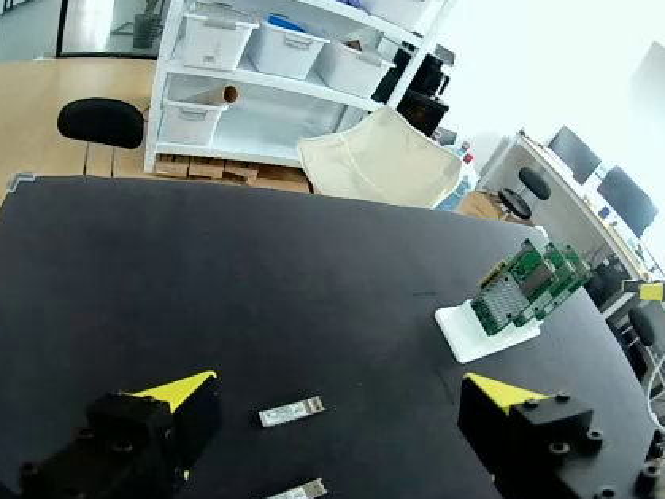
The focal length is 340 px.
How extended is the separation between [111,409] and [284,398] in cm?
21.9

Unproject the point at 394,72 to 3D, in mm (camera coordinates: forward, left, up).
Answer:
(1604, -329, 958)

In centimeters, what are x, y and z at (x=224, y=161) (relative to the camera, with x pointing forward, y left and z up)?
(161.5, 55.5, 45.4)

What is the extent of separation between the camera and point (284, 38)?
117.2cm

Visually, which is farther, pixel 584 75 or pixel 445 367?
pixel 584 75

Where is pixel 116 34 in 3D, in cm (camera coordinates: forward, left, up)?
(209.6, 197.9, 197.5)

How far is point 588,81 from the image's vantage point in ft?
7.495

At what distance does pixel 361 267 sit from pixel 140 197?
0.940 ft

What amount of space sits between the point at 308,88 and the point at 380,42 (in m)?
0.746

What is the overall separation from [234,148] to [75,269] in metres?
1.422

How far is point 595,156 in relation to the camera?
2.389 m

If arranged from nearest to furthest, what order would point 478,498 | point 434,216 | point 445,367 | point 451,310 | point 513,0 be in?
point 478,498 < point 445,367 < point 451,310 < point 434,216 < point 513,0

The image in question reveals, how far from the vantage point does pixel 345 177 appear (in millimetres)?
1374

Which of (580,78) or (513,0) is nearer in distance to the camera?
(513,0)

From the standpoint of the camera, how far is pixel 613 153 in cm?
223.8

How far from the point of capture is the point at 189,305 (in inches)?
11.20

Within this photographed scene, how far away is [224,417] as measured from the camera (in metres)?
0.229

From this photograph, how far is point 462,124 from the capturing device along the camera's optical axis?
246.4cm

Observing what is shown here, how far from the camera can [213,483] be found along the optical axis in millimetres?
187

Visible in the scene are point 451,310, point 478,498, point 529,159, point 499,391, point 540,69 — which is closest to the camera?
point 499,391

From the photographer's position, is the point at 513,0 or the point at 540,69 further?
the point at 540,69

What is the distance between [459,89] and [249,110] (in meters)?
1.548

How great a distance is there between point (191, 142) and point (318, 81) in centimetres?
65.9
